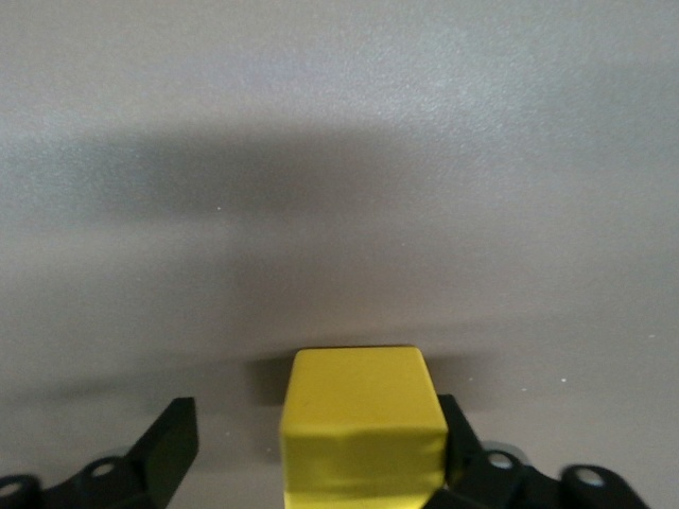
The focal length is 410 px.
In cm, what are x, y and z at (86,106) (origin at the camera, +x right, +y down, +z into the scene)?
(-9.1, -5.4, 14.5)

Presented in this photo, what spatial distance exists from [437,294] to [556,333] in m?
0.053

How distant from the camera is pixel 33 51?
0.462 ft

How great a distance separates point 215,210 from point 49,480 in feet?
0.504

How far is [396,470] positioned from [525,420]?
0.082 meters

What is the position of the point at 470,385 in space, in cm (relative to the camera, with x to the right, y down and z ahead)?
(5.5, 5.5, 17.5)

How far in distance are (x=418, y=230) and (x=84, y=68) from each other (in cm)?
13.3

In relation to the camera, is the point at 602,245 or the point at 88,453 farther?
the point at 88,453

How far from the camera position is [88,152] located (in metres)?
0.150

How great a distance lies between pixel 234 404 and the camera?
0.583 feet

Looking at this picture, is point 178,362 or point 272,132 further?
point 178,362

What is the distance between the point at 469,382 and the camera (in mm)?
174

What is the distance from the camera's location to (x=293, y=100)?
145mm

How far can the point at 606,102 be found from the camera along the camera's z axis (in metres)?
0.145

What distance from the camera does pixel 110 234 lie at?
0.517ft

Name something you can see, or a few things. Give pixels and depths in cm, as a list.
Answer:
- block (362, 419): 13.0 cm

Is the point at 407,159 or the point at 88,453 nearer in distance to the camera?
the point at 407,159

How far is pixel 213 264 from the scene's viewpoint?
161 mm
